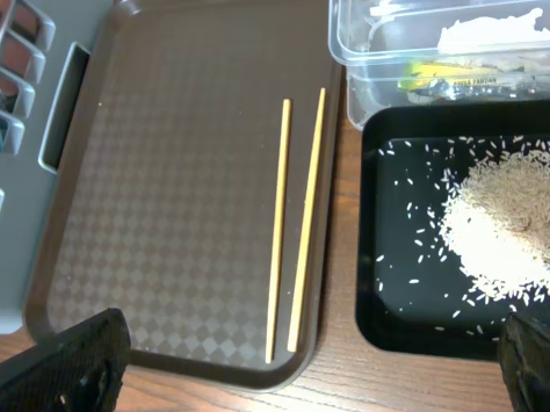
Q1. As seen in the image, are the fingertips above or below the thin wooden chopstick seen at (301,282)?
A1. Below

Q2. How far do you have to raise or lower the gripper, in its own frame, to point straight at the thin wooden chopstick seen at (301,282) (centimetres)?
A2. 11.9cm down

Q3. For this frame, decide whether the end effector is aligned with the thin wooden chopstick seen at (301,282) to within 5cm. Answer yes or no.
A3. No

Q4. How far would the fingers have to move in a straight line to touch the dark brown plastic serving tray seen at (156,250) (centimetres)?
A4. 30.9cm

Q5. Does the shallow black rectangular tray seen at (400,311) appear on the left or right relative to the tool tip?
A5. Right

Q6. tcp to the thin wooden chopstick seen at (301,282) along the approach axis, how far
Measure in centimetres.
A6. 19.1cm

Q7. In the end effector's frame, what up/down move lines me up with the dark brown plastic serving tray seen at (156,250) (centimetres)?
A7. 11.8cm down

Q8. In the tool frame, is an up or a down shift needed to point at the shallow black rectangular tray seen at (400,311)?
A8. Down

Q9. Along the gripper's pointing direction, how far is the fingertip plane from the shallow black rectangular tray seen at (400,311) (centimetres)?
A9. 16.6cm

